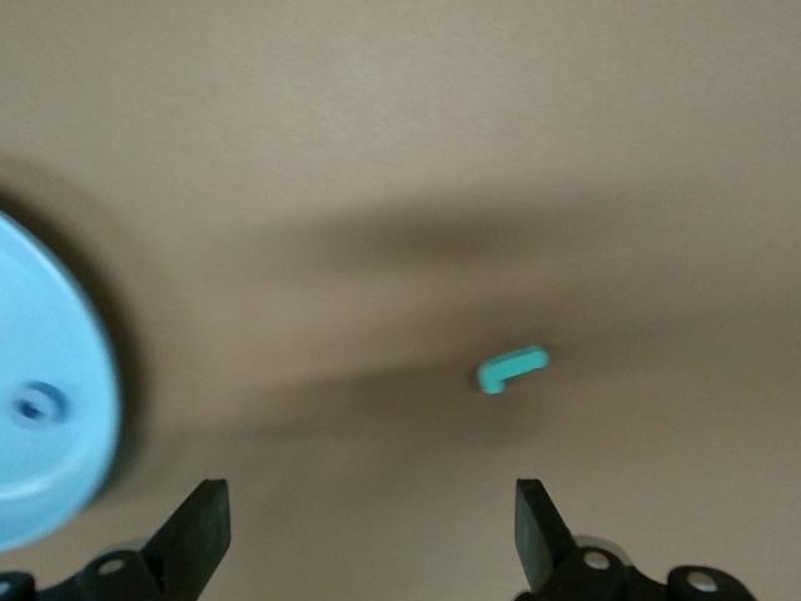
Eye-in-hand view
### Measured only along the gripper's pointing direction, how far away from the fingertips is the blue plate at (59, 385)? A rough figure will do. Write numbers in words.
Seventy-eight millimetres.

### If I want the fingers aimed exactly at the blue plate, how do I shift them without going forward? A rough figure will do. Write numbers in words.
Left: one hundred sixty-three millimetres, then up: sixteen millimetres.

